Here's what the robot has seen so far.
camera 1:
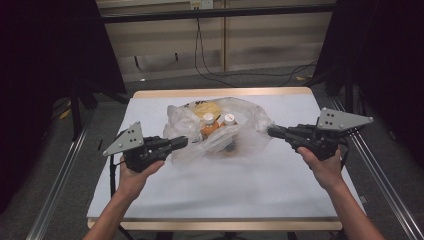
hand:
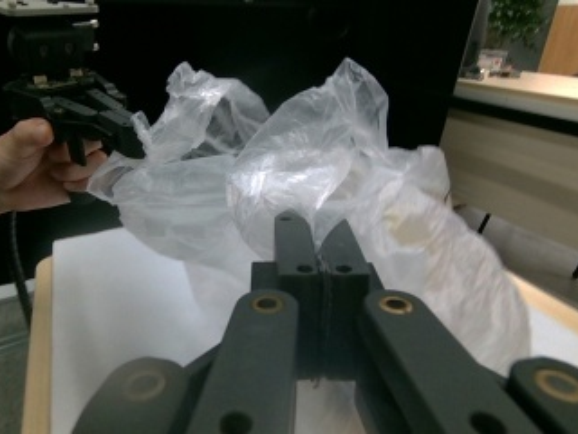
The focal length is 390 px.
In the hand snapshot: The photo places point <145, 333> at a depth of 414 millimetres.
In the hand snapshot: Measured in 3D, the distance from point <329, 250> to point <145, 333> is 377 millimetres.
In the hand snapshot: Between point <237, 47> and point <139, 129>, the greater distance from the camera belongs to point <237, 47>.
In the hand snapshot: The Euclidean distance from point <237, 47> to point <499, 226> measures 1624 millimetres.
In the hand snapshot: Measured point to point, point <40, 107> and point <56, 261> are 336 millimetres apart.
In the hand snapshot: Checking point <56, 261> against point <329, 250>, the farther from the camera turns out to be point <56, 261>.
